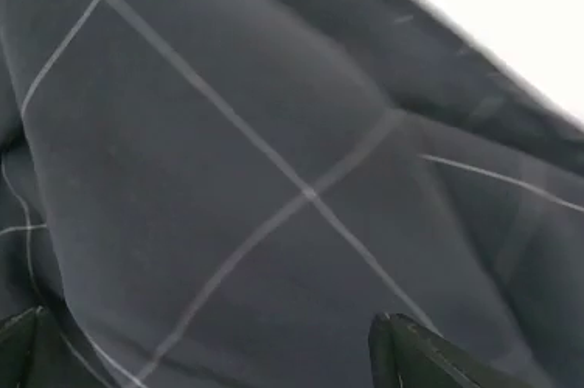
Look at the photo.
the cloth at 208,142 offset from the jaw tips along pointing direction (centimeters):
7
